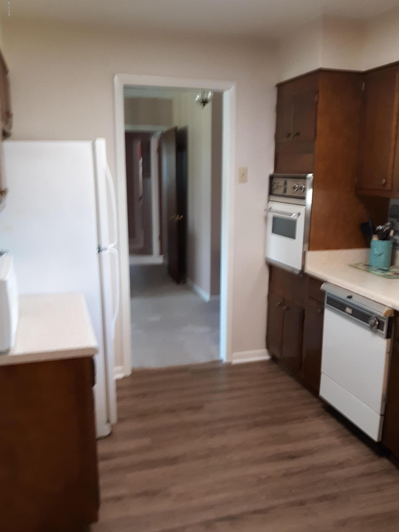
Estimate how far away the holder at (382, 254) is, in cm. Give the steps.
Edges: (381, 240), (381, 269)
Actual size ≈ 19.4 cm
Size in the image = 269 - 240 = 29 px
Focal length ≈ 480 px
Distance = focal length × actual size / size in the image = 480 × 19.4 / 29 = 321.1 cm
